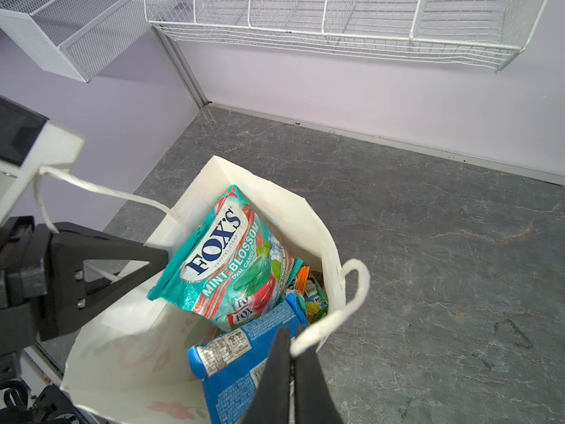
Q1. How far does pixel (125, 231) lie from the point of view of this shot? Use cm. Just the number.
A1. 62.0

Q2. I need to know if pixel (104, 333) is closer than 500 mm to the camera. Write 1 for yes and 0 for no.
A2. 1

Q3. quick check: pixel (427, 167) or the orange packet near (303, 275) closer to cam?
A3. orange packet near (303, 275)

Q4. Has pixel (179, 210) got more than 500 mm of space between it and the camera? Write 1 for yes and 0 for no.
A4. 0

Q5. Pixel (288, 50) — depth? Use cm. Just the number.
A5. 53.8

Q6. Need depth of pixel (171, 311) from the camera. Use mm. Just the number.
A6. 263

